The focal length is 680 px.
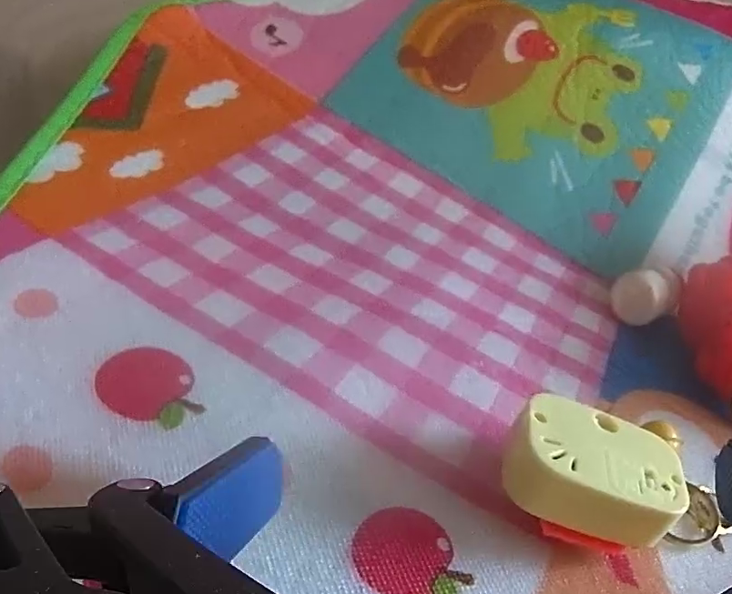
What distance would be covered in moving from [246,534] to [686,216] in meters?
0.308

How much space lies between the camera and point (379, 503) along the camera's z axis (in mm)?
177

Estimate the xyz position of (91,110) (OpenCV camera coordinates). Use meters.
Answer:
(-0.134, -0.086, 0.299)

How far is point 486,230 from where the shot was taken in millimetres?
337

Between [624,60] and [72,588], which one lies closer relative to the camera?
[72,588]

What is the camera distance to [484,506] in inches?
7.34

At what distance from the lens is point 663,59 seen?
357 millimetres

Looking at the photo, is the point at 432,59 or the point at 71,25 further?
the point at 71,25

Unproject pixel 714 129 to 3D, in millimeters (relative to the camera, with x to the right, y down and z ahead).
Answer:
(196, -97, 344)

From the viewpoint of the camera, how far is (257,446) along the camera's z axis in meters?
0.130

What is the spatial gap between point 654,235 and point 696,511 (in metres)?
0.178

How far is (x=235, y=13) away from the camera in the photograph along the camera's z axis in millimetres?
386

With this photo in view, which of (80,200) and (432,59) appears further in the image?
(432,59)

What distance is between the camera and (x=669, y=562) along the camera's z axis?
0.605 ft

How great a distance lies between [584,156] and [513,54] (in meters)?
0.075

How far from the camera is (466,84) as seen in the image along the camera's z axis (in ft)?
1.198

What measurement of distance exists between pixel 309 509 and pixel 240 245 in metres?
0.123
